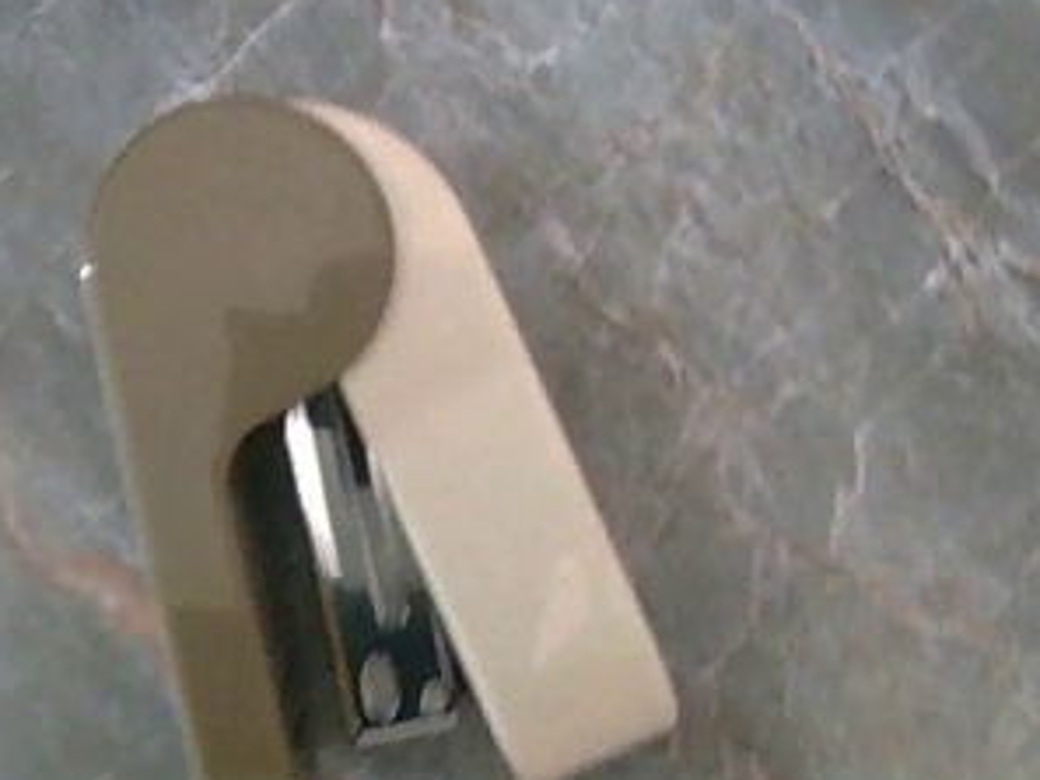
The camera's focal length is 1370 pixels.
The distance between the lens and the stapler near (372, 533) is 12 cm.
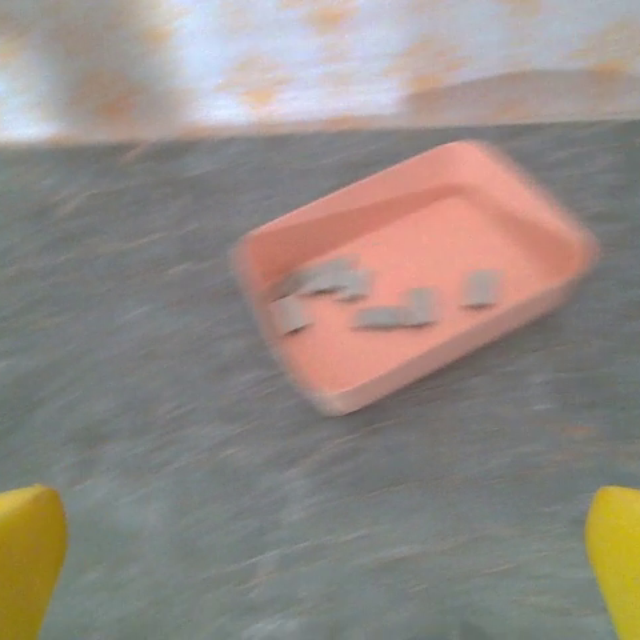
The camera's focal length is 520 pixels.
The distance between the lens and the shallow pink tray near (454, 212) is 37 cm.
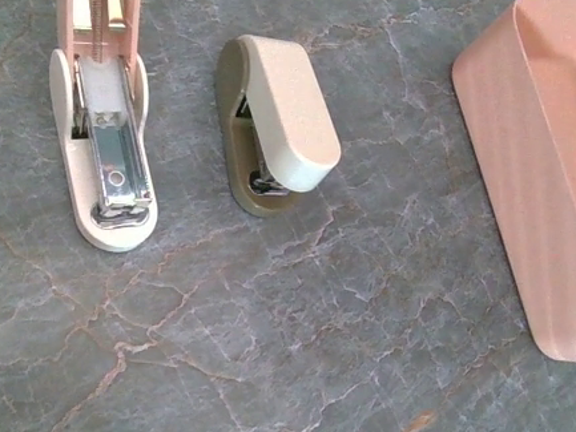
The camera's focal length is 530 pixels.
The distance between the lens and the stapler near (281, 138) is 17 cm.
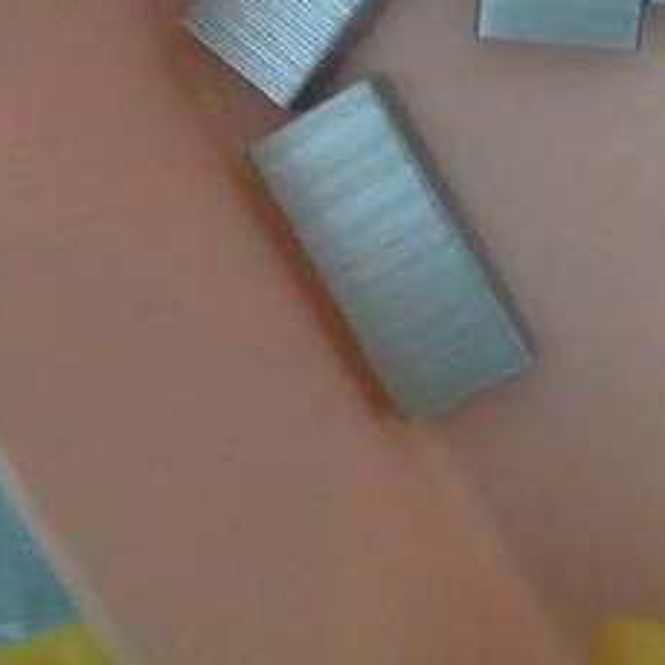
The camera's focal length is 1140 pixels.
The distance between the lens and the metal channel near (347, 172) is 10 cm.
